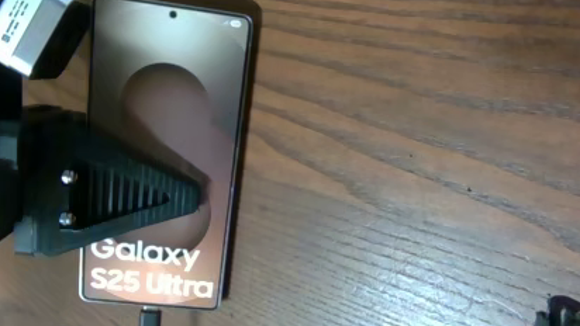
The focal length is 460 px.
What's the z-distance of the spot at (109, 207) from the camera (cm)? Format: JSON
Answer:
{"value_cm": 22.3}
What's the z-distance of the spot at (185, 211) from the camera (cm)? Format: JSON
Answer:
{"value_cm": 23.5}
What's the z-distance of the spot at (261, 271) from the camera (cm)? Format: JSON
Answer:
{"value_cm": 24.4}
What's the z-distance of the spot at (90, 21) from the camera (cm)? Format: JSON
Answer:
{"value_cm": 22.6}
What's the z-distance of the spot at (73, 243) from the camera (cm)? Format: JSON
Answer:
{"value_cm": 21.7}
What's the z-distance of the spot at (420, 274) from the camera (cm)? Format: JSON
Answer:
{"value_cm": 19.3}
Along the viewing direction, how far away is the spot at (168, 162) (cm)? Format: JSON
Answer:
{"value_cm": 24.2}
